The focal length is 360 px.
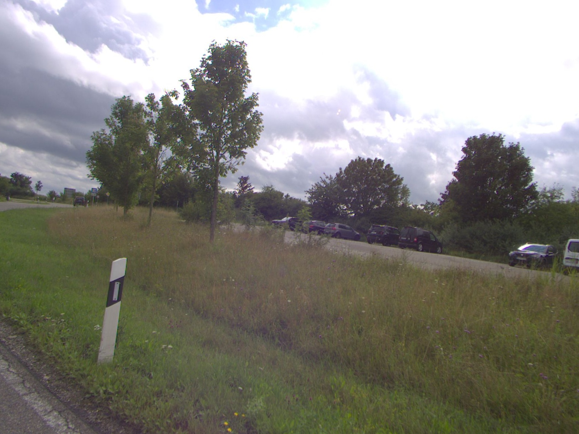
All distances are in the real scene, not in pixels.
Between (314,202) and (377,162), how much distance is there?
11.1 m

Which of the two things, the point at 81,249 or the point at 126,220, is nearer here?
the point at 81,249

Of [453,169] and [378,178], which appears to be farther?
[378,178]

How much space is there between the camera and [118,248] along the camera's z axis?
1081 cm

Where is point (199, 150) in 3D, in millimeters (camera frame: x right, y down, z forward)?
(-2961, -2074, 11741)

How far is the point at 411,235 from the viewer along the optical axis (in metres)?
27.6

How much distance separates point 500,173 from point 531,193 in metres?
3.24

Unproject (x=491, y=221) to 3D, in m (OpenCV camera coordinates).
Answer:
(15.48, 0.35, 27.43)

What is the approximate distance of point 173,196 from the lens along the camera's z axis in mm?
66541

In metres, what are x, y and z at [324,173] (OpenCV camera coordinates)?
(4.86, -5.85, 49.66)

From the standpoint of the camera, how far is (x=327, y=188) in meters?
47.7

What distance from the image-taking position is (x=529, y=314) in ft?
19.1

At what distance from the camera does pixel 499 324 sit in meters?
5.13

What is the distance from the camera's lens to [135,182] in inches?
876

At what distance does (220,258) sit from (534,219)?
30915mm

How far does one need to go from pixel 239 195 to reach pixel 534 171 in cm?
4893

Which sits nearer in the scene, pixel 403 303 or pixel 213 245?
pixel 403 303

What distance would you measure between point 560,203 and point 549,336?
3261 cm

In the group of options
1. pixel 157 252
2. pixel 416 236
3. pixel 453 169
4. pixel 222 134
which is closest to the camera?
pixel 157 252

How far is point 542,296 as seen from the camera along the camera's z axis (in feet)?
21.1

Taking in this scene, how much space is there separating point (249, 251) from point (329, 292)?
5560 millimetres

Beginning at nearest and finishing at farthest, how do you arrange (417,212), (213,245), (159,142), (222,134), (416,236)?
(222,134)
(213,245)
(159,142)
(416,236)
(417,212)

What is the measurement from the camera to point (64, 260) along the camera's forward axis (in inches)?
359
